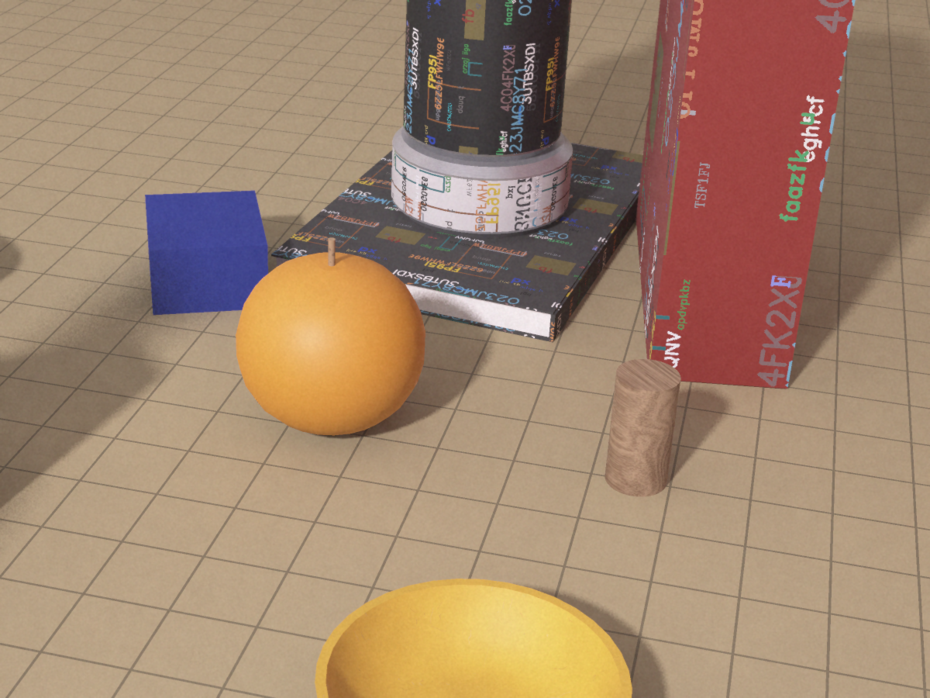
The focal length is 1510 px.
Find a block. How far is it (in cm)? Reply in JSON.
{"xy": [204, 250], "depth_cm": 63.2}
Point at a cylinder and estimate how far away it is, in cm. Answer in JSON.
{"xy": [642, 426], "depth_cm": 52.4}
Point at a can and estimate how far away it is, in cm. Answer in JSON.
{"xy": [480, 190], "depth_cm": 67.6}
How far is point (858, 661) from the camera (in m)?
0.47
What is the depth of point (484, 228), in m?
0.69
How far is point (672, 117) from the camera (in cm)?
59.1
